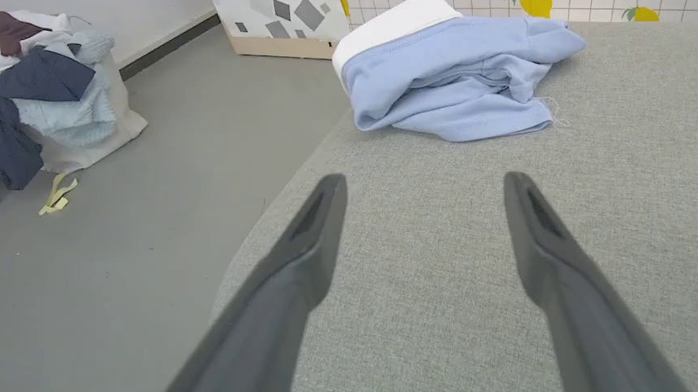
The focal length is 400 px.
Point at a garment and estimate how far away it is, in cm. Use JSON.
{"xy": [440, 68], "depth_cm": 35.6}
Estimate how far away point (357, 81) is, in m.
0.383
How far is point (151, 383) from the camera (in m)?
0.642
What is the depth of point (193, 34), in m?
1.820
